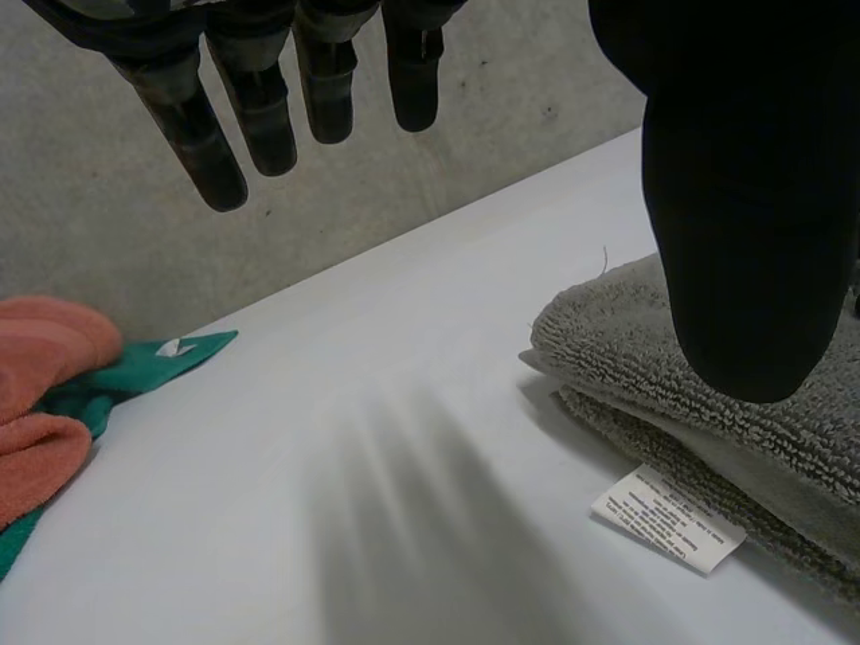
Q1. To centre the white label at [647, 504] in the photo, should the camera be panned left or right?
(1) left
(2) right
A1. 2

Q2. Should someone behind the camera, looking the same way, grab the orange cloth at [55, 339] with their right or left hand to avoid reaching across their body?
(1) right
(2) left
A2. 2

Q3. Suppose the image is cut down the middle and the two halves trade places. Would the part of the green cloth at [85, 399] then sit in the left-hand half?
(1) no
(2) yes
A3. 1

